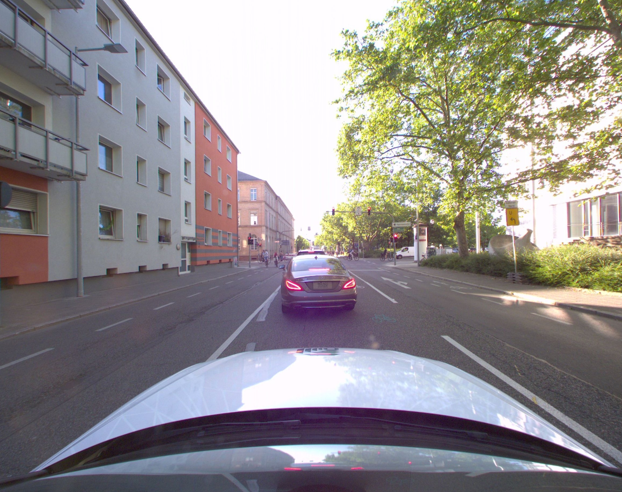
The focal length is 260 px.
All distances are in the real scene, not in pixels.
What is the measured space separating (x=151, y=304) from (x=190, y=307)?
68.1 inches

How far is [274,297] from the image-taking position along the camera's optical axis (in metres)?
8.74

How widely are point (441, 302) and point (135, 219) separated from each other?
43.5 feet

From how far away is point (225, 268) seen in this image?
23.8 meters

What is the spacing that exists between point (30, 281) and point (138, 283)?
4.93 meters

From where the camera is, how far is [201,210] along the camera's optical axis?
19.3m

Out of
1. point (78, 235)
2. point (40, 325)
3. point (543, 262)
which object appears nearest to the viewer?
point (40, 325)

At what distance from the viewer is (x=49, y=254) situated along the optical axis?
833 cm

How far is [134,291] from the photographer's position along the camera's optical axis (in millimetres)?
10570

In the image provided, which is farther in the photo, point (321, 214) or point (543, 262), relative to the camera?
point (321, 214)

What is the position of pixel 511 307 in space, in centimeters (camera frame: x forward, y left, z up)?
(690, -538, -162)

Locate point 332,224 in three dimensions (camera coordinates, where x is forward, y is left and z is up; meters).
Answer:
(70.69, -5.77, 5.63)

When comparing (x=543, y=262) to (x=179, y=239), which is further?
(x=179, y=239)

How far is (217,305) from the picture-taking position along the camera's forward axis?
26.1ft

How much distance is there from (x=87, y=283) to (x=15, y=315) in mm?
3466

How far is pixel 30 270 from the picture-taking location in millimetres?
7762

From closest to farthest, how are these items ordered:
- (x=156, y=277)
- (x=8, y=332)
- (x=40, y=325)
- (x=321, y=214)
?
(x=8, y=332)
(x=40, y=325)
(x=156, y=277)
(x=321, y=214)

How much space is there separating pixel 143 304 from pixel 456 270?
1674cm

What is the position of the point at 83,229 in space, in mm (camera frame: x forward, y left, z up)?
(9515, 8263, 596)

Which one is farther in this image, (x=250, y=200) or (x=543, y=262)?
(x=250, y=200)

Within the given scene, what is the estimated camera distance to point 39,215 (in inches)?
329

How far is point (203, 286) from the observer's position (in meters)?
12.4

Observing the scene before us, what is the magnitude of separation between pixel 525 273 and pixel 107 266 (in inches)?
672
